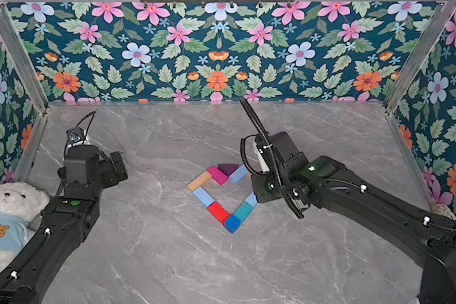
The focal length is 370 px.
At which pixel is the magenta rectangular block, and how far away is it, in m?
(216, 174), 1.038 m
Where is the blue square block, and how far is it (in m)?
(232, 222), 0.948 m
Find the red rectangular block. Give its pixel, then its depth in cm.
(217, 211), 98.5 cm
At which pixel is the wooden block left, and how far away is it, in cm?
(205, 177), 102.9 cm
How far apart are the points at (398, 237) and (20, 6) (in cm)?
102.7
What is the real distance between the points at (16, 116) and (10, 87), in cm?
9.2
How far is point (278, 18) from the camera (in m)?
1.029
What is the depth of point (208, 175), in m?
1.031
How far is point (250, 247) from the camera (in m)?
0.915
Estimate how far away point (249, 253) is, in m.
0.907
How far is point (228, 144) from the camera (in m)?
1.122
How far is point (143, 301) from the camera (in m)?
0.839
